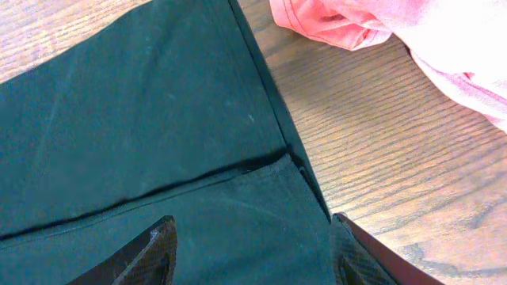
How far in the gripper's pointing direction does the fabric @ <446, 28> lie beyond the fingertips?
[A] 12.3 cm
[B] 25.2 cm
[A] 12.3 cm
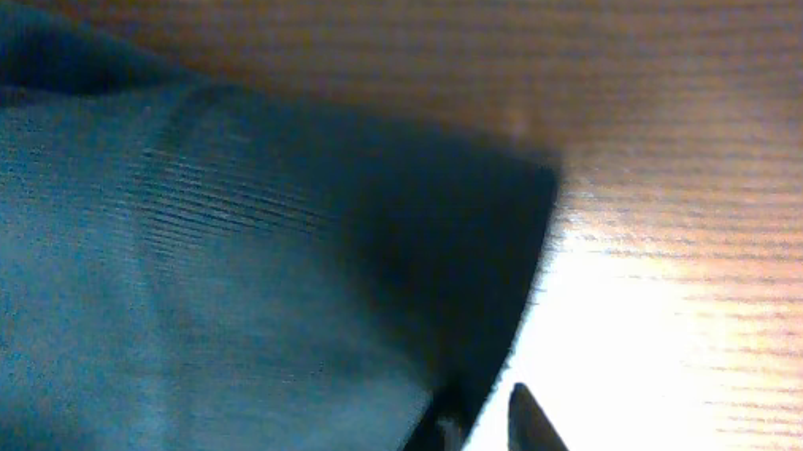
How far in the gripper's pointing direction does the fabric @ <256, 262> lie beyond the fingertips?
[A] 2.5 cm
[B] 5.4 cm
[B] 5.4 cm
